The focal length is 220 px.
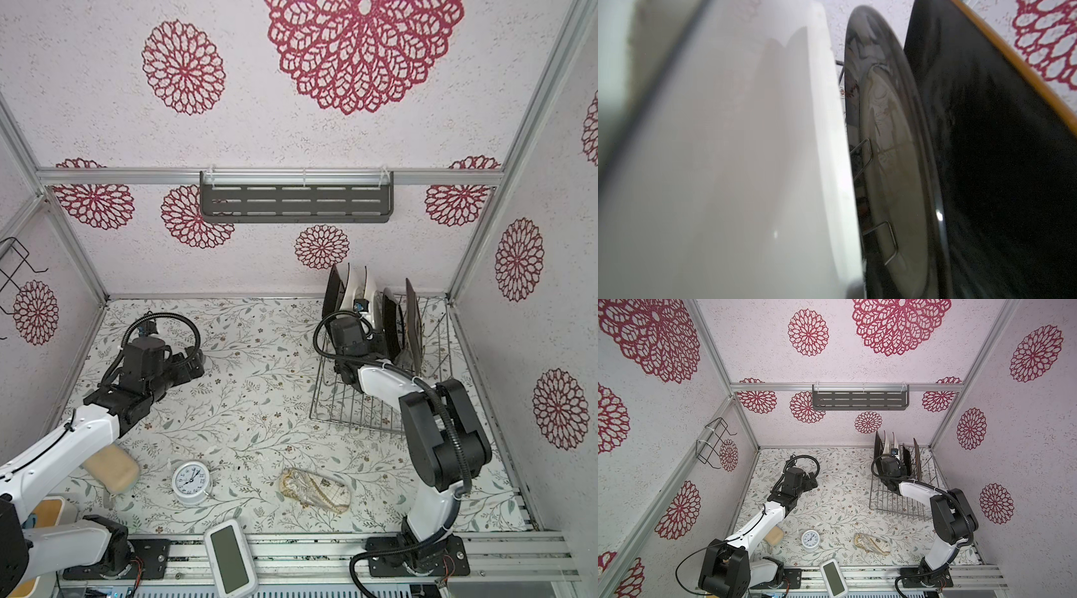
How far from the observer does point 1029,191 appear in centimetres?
9.7

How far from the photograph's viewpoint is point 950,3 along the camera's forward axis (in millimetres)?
124

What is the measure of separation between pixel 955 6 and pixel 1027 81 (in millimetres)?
62

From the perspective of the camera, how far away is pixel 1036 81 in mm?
84

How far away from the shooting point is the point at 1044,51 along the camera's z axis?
0.289 metres

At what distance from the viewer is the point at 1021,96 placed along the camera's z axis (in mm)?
90

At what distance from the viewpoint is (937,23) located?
5.52 inches

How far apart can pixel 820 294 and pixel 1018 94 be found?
10.9cm

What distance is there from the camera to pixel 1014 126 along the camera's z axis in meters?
0.097

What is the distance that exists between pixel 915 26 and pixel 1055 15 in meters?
0.270

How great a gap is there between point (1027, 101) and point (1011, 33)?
1.102 feet

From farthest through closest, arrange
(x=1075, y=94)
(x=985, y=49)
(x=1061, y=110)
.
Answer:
(x=1075, y=94) > (x=985, y=49) > (x=1061, y=110)

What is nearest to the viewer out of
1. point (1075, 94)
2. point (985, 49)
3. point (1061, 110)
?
point (1061, 110)

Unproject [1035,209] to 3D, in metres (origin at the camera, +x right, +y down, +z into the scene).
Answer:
(0.091, 0.026, 0.096)

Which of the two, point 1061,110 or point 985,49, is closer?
point 1061,110

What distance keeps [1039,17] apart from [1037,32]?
1.9 cm

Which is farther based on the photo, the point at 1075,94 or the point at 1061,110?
the point at 1075,94

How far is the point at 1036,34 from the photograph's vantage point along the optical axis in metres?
0.295

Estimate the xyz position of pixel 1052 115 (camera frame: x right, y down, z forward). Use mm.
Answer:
(83, -12, 79)

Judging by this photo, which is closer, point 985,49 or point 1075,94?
point 985,49

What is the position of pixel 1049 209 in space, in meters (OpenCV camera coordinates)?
(0.091, 0.024, 0.089)

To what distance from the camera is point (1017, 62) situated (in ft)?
0.297
